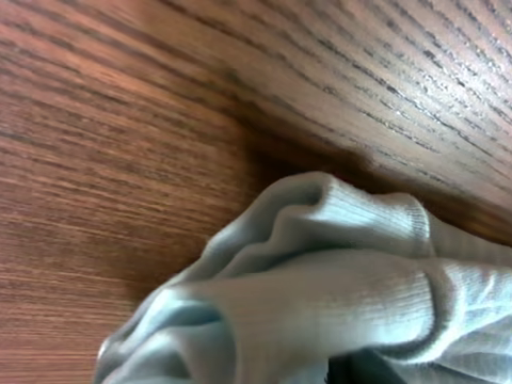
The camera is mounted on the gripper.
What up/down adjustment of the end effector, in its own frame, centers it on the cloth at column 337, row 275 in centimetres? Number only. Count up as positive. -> 2.8
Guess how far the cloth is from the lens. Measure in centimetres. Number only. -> 6.8
